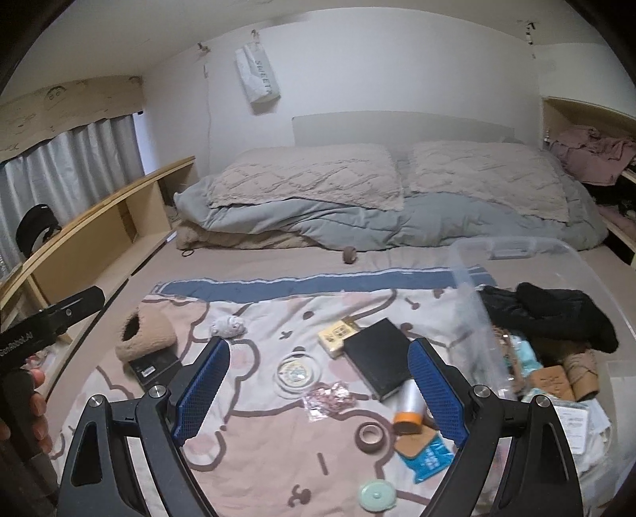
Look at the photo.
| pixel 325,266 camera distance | 68.4 cm |
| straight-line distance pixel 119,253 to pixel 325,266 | 98.0 cm |
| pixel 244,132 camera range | 101.5 cm |
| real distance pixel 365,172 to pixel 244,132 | 69.6 cm |
